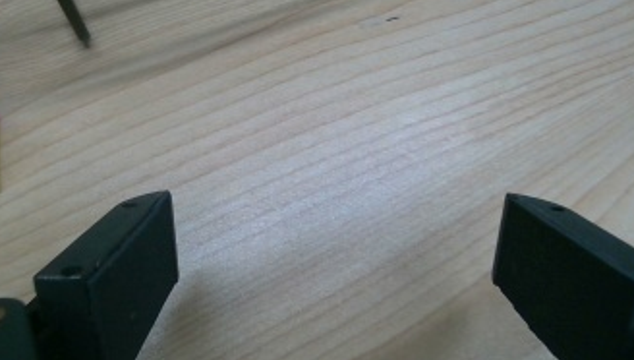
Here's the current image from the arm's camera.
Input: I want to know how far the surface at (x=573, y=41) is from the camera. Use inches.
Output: 6.7 in
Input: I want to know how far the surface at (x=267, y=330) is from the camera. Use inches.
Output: 4.0 in
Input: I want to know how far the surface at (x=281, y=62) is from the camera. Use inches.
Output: 5.9 in
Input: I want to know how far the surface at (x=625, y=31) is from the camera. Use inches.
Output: 7.0 in
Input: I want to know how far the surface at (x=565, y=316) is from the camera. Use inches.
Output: 3.0 in
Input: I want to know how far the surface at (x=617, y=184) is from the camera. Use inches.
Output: 5.4 in
